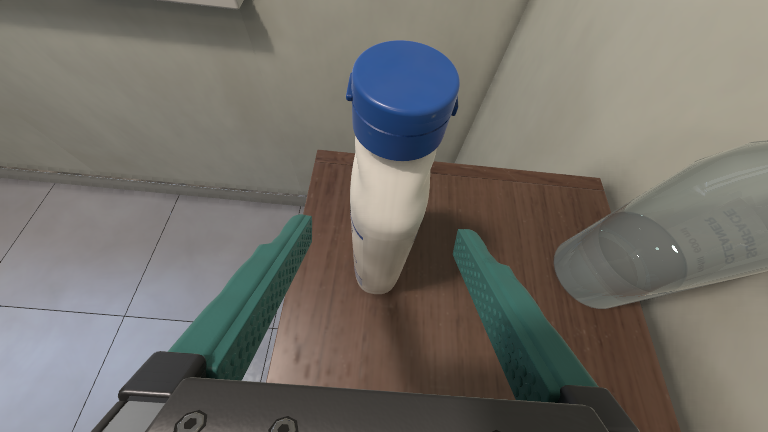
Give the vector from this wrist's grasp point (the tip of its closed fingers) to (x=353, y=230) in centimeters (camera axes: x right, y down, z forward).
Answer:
(-1.8, -0.3, 0.4)

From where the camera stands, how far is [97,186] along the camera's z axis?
4.755 feet

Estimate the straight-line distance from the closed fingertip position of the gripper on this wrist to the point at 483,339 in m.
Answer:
0.163

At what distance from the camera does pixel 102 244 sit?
1.329 meters

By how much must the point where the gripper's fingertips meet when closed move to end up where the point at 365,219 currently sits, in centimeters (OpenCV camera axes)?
(-0.9, -0.9, -2.3)

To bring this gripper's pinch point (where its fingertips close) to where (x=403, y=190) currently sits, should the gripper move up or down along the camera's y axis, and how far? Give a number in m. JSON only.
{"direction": "up", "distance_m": 0.023}

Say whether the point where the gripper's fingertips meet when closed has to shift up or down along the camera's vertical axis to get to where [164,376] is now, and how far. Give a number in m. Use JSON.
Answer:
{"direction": "down", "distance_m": 0.024}

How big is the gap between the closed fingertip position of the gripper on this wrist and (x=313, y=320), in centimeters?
13.7

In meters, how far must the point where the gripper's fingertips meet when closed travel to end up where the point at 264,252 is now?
0.068

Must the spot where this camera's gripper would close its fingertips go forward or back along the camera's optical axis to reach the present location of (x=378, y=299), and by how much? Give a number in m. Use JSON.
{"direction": "forward", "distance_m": 0.104}

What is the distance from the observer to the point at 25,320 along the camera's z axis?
1.171 metres

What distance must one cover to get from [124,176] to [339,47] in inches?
50.44

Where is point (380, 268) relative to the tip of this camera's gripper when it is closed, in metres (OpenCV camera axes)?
(-0.002, 0.024, 0.029)

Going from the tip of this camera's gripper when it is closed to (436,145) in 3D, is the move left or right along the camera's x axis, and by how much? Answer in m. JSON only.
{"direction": "right", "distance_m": 0.022}

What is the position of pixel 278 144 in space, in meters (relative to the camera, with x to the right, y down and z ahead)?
(-0.388, -0.263, 1.086)

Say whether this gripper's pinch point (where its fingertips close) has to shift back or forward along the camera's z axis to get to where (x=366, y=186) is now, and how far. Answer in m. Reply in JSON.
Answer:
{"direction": "back", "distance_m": 0.030}

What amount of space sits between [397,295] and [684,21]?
14.91 inches

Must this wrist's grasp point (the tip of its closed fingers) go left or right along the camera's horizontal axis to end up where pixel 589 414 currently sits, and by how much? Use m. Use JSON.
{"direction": "right", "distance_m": 0.040}

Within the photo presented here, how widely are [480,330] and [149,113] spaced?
1.219 meters

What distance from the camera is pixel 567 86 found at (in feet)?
1.501
